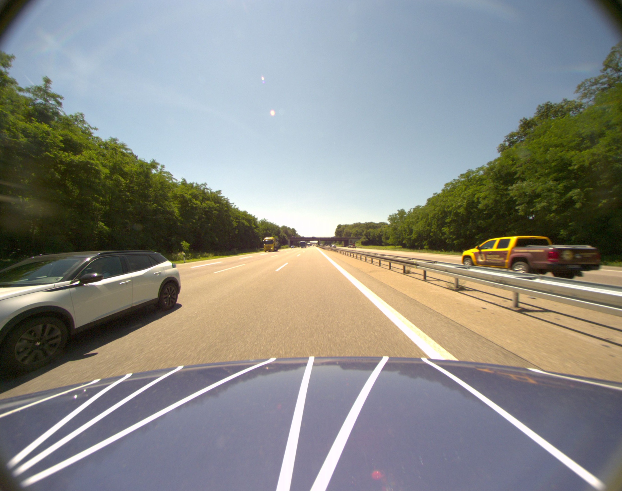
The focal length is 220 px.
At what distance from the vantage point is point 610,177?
59.2ft

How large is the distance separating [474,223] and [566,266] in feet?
112

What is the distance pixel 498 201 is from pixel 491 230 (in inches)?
284

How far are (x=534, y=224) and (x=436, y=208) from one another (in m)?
20.3

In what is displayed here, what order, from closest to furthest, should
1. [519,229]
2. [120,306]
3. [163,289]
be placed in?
[120,306] < [163,289] < [519,229]

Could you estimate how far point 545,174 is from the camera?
23.1 metres

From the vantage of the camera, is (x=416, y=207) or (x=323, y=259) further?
(x=416, y=207)

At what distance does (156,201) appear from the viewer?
28.6 metres

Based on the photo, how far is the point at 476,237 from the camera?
3727 cm

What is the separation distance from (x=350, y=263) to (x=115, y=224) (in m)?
27.3

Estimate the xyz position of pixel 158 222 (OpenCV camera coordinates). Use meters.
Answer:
(-23.91, -3.95, 33.88)

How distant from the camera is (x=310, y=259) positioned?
24.3 metres

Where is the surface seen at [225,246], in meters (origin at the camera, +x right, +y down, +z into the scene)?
(-20.11, -0.40, 50.49)

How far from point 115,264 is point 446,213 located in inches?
2067

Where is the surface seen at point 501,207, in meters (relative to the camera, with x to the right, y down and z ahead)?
(26.83, -5.75, 31.03)

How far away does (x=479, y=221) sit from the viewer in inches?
1332

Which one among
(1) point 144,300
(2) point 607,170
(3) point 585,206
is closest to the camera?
(1) point 144,300

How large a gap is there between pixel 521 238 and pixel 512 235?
202cm

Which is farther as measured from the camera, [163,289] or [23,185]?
[23,185]

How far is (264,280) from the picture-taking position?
10.6 meters

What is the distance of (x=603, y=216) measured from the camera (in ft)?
70.8

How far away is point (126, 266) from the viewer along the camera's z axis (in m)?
4.62

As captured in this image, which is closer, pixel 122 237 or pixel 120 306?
pixel 120 306
